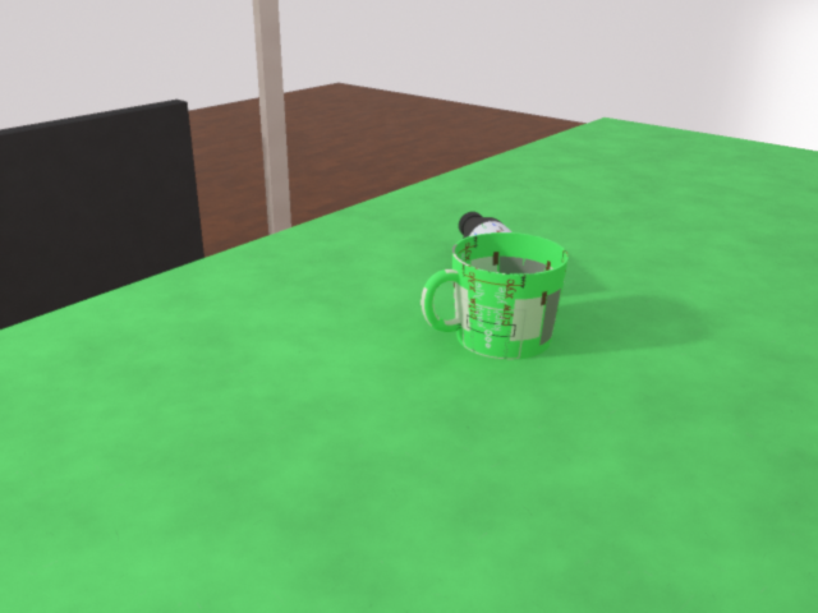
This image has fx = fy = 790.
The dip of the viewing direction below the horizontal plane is 26 deg.
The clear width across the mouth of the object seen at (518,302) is 3.6 in.
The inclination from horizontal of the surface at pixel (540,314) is 84 deg.
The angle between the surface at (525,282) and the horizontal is 87 deg.
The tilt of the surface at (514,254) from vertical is 4 deg.
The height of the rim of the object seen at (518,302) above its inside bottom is 2.9 in.
